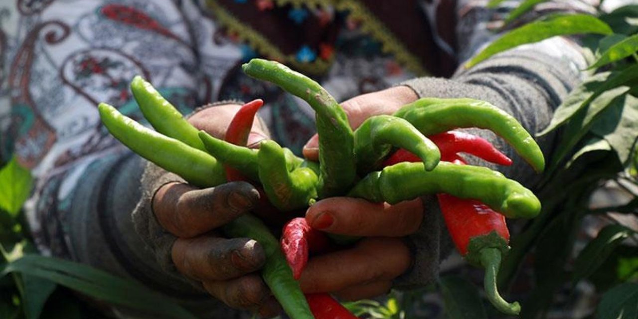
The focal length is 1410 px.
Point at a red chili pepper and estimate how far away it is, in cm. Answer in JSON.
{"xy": [471, 214], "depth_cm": 85.9}
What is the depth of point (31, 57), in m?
1.447
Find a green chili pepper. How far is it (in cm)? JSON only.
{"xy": [451, 185], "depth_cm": 86.0}
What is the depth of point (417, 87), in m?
1.068
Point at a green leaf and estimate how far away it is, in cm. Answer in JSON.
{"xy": [543, 34], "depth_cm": 108.3}
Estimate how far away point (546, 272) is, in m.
1.182
